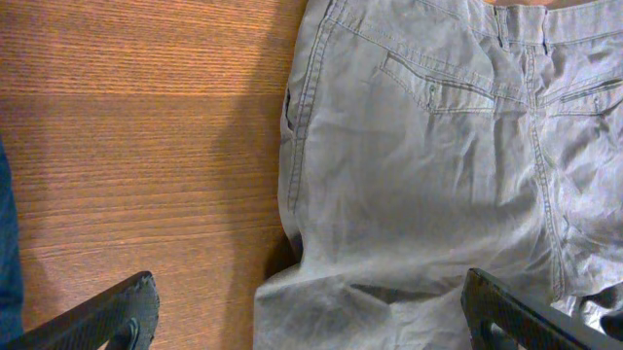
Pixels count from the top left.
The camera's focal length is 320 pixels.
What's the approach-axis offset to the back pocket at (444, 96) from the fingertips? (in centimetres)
About 22.9 cm

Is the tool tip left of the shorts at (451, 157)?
Yes

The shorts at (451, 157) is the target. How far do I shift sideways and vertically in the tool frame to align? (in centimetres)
Right 13.2 cm, then down 4.4 cm

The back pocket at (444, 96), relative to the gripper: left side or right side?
Right

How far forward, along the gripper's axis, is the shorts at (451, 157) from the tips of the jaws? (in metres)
About 0.206 m

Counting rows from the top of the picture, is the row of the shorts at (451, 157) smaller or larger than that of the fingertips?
Smaller

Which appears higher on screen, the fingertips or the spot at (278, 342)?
The fingertips

